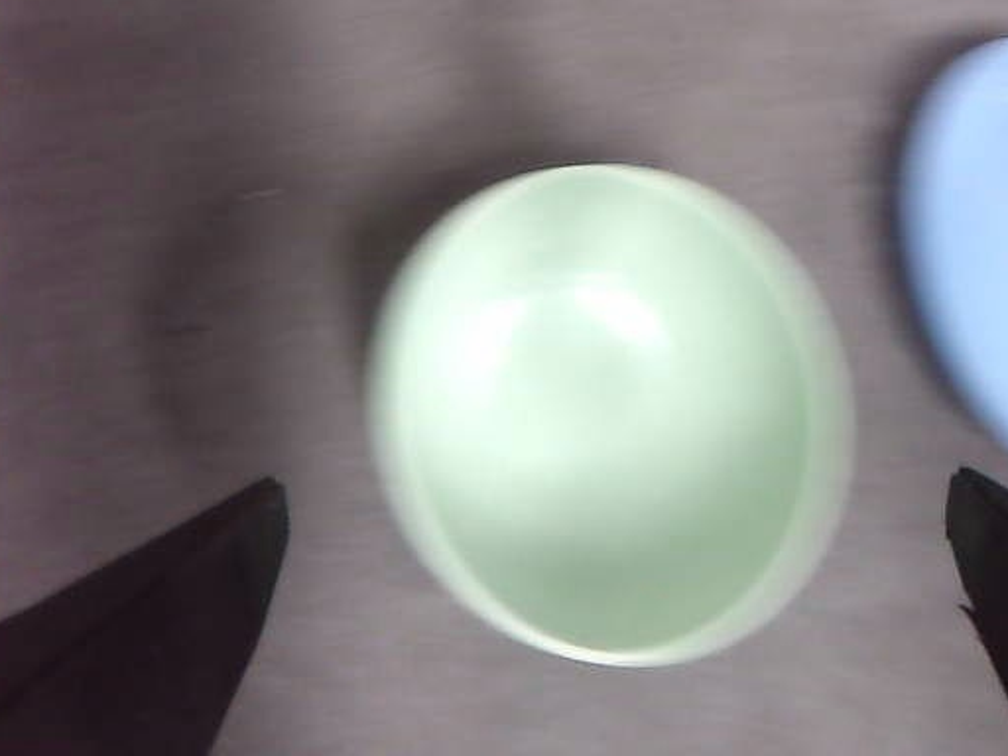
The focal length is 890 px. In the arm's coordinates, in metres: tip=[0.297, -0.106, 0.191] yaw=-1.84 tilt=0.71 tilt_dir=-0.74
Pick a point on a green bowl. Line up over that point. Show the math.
Green bowl: at (613, 396)
Spot straight below the gripper: (424, 514)
Offset right in the image ≈ 0.062 m
Offset up in the image ≈ 0.039 m
Image right, in the arm's axes = (cos(yaw), sin(yaw)) = (cos(-1.84), sin(-1.84)) = (-0.266, -0.964)
Image up, in the arm's axes = (-sin(yaw), cos(yaw)) = (0.964, -0.266)
Move = offset right · image right + offset up · image up = 0.062 · (-0.266, -0.964) + 0.039 · (0.964, -0.266) = (0.021, -0.070) m
New position = tip + move = (0.297, -0.106) + (0.021, -0.070) = (0.318, -0.176) m
Distance to move = √(0.021² + (-0.070)²) = 0.073 m
Lined up before moving (within 0.02 m)? 0.073 ≥ 0.02, so no
